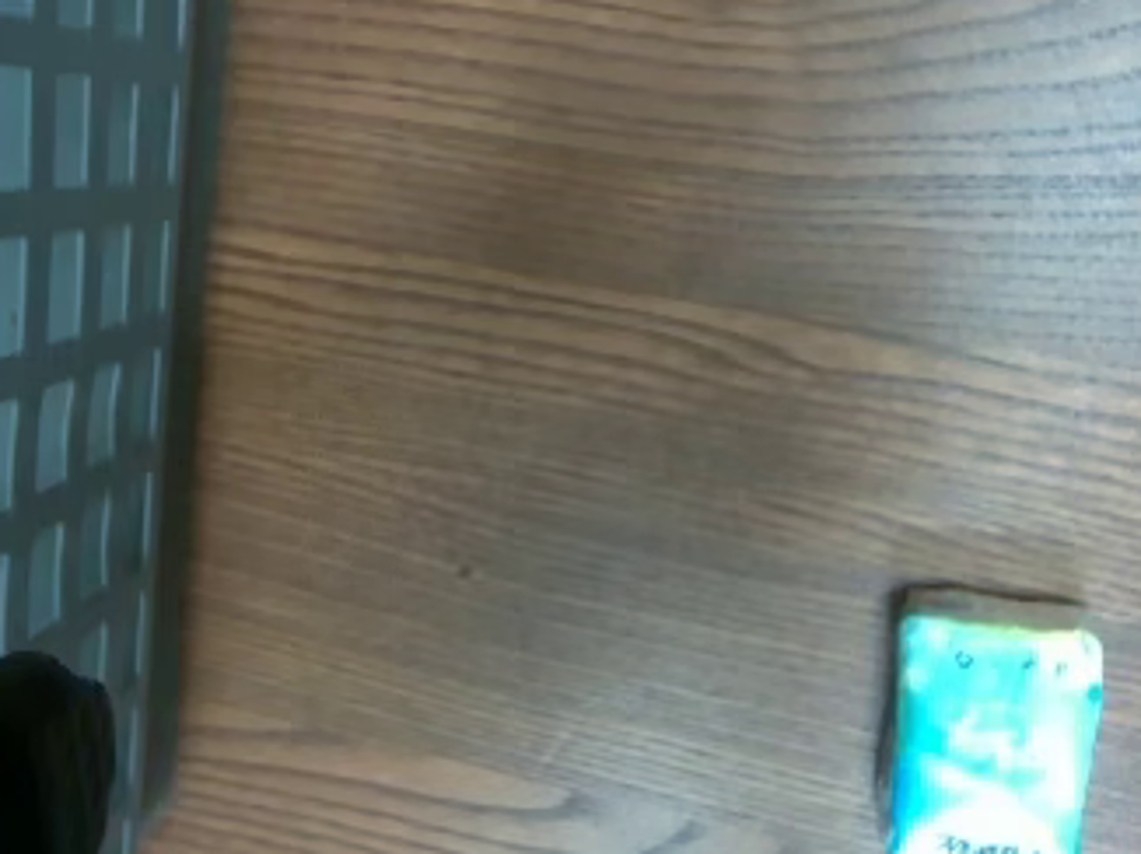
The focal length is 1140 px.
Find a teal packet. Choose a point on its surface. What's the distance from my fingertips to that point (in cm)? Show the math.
Where the fingertips would meet: pixel (618, 724), depth ≈ 9.5 cm
Teal packet: pixel (995, 708), depth ≈ 30.5 cm
Ahead = object depth − fingertip depth = 30.5 − 9.5 = 21.0 cm
Right of the fingertips ≈ 9.9 cm
Down from the fingertips ≈ 7.1 cm
Total distance = √(ahead² + right² + down²) = √(21.0² + 9.9² + 7.1²) = 24.3 cm
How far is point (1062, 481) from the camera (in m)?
0.323
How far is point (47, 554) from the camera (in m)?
0.273
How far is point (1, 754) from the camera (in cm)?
8.4
